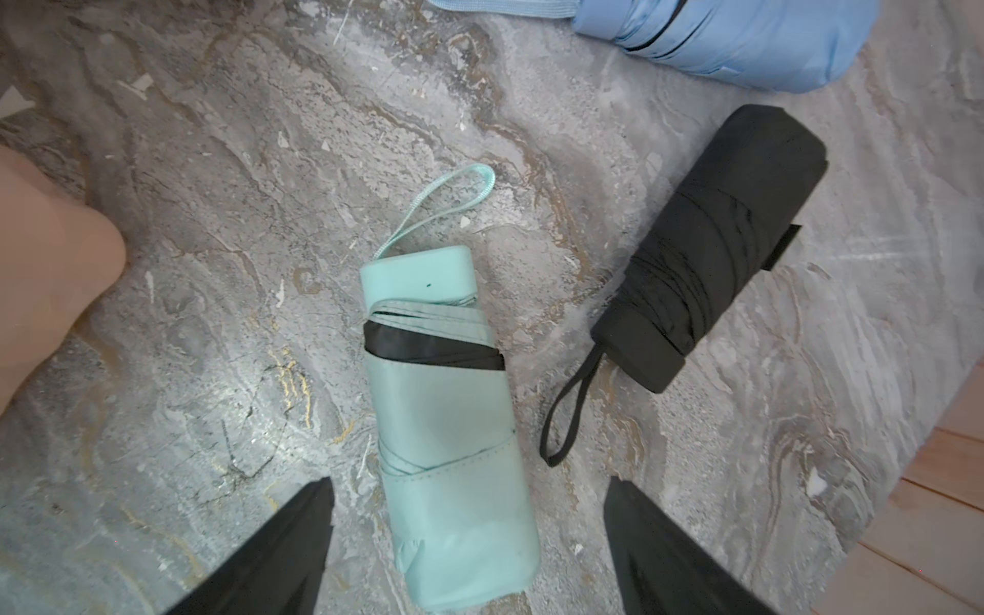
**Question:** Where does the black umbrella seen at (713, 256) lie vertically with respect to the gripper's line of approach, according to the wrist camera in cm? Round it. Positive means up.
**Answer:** 3

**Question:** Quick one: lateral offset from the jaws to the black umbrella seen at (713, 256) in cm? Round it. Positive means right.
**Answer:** 13

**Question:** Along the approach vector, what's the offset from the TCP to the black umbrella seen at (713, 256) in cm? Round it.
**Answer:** 11

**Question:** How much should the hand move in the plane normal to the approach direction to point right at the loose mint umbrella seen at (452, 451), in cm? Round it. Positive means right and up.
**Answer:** -1, -4

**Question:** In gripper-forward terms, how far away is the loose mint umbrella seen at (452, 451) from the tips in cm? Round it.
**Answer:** 5

